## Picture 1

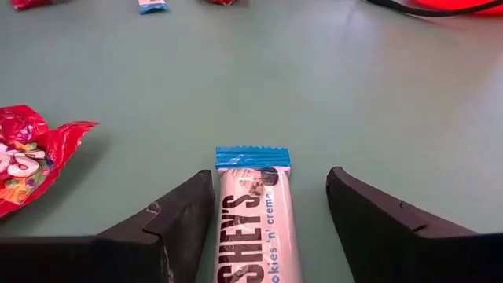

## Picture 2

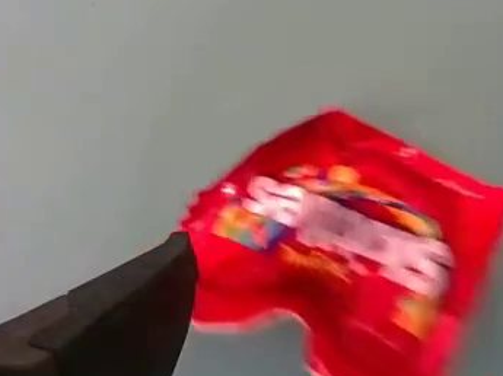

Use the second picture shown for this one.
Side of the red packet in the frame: right.
